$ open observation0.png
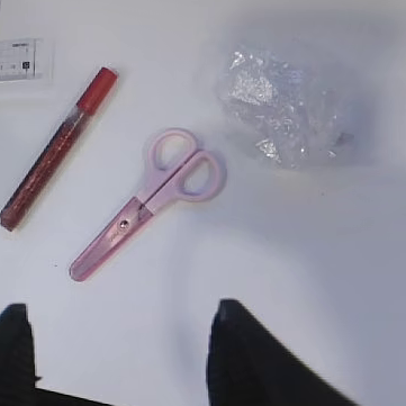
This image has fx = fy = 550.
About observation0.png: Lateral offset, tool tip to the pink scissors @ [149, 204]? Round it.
Right by 1 inch.
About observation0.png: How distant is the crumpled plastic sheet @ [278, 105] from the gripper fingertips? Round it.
9 inches.
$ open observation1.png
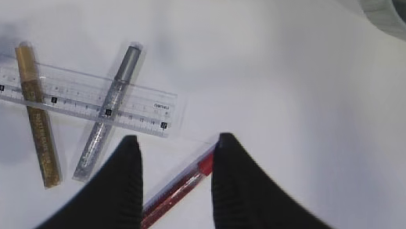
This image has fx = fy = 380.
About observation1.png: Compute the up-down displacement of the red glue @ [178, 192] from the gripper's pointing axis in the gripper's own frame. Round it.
Down by 7 inches.
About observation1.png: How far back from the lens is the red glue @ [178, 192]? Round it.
13 inches.
